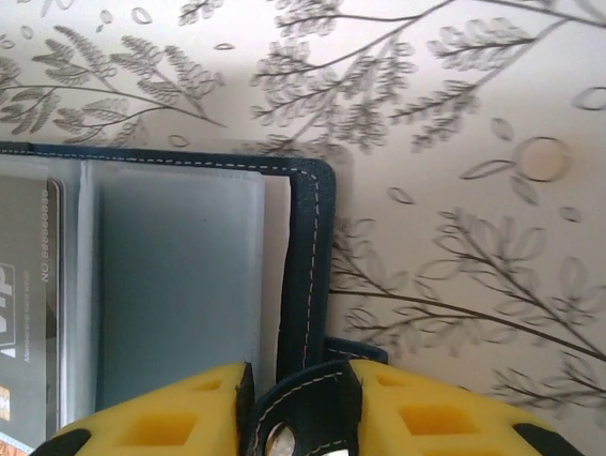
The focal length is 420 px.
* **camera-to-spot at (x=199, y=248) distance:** 9.8 centimetres
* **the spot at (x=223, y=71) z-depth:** 10.5 centimetres
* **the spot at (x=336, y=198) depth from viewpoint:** 9.4 centimetres
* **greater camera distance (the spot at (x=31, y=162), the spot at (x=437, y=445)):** The spot at (x=31, y=162)
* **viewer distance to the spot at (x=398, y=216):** 9.3 centimetres
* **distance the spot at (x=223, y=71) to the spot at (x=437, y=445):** 9.3 centimetres
